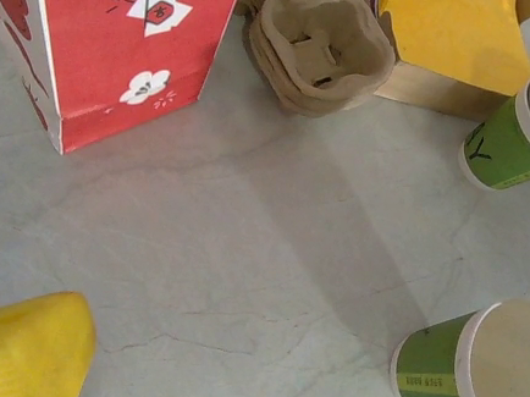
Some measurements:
[request] If a wipe transition reveals the image starting from the right edge, is the gripper revealed after or before the cup?
[reply] after
[request] If the image gets a direction arrow showing which way the gripper must move to reach the cup, does it point right or left?
[reply] right
